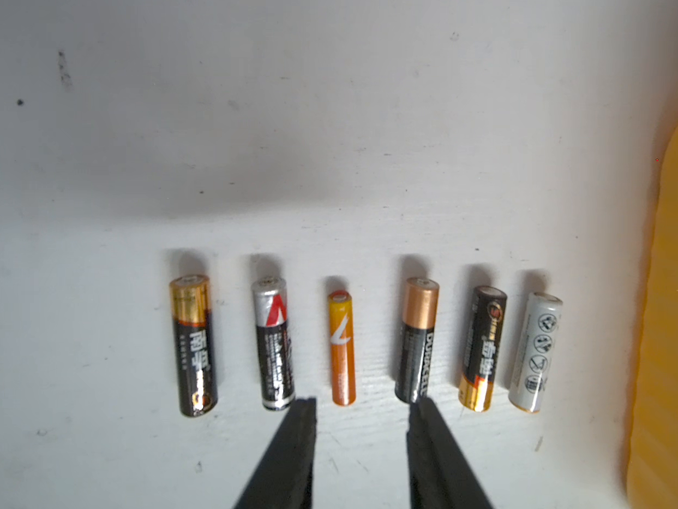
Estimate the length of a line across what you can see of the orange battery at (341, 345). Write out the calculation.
Physical size ≈ 4.6 cm
Edge pixels: (339, 289), (345, 406)
Size in the image = √((345 - 339)² + (406 - 289)²) = 117 px
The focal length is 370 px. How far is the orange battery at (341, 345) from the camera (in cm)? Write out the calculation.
Depth = focal length × physical size / size in the image = 370 × 4.6 / 117 = 14.5 cm
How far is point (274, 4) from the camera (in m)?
0.137
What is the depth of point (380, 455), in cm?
16.9
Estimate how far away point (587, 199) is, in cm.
16.7
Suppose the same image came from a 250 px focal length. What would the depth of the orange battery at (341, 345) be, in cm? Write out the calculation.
Depth = focal length × physical size / size in the image = 250 × 4.6 / 117 = 9.8 cm
